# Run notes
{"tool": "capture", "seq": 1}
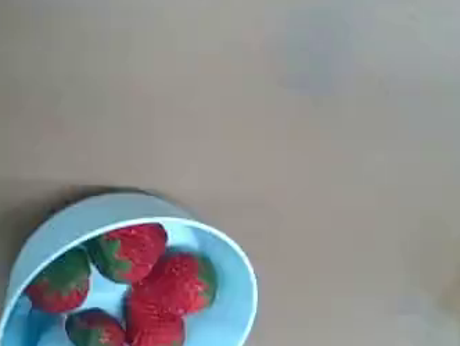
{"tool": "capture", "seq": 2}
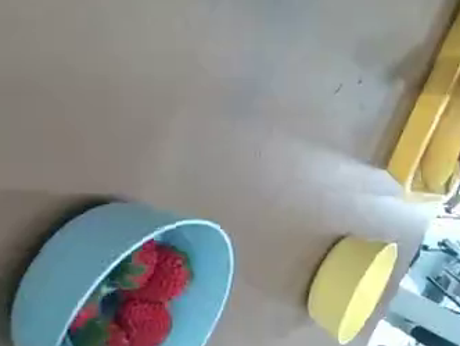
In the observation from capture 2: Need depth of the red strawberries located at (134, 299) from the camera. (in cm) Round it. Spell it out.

Twenty-six centimetres

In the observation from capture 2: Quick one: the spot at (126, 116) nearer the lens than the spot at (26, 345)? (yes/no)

No

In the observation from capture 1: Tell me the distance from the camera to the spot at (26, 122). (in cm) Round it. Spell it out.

Twenty-two centimetres

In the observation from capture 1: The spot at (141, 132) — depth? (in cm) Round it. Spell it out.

Twenty-four centimetres

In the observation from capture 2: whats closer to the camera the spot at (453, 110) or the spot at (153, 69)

The spot at (153, 69)

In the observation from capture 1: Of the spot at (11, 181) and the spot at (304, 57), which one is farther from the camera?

The spot at (304, 57)

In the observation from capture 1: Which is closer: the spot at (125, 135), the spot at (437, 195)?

The spot at (125, 135)

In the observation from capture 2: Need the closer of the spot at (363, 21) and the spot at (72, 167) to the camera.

The spot at (72, 167)

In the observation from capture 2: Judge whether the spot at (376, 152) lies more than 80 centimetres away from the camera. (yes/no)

No

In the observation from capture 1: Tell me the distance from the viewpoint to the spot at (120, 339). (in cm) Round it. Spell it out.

Twenty-five centimetres

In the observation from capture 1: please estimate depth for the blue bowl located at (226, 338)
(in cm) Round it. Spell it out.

Twenty-six centimetres

